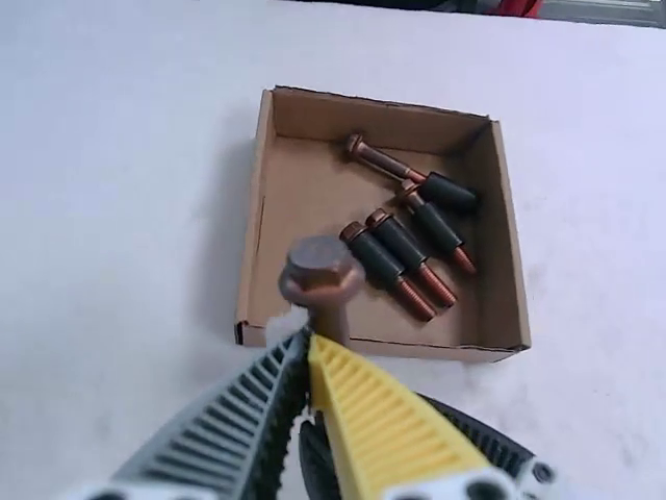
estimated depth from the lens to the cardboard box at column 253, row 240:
258 mm
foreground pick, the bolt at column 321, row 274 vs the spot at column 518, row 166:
the bolt at column 321, row 274
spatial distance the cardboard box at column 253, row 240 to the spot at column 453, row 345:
131 mm
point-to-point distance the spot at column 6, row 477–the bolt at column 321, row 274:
223 mm
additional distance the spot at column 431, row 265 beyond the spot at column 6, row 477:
72 mm
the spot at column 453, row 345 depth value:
276 mm
